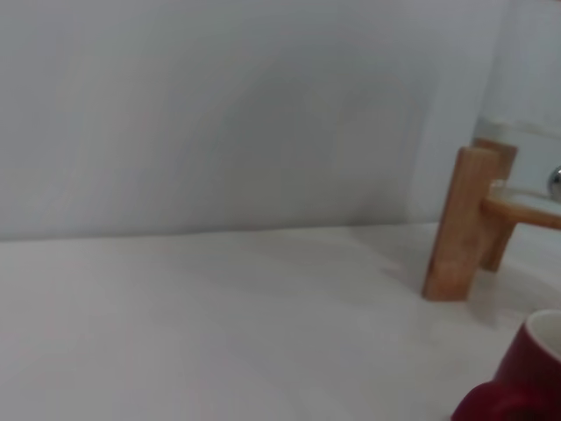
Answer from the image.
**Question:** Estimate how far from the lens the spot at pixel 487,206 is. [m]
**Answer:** 0.462

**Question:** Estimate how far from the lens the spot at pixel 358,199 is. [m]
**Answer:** 0.670

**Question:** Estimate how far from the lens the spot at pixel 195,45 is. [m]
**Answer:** 0.497

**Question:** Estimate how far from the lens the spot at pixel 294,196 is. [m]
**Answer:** 0.617

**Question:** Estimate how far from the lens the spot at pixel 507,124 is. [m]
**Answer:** 0.468

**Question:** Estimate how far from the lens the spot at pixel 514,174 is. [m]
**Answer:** 0.461

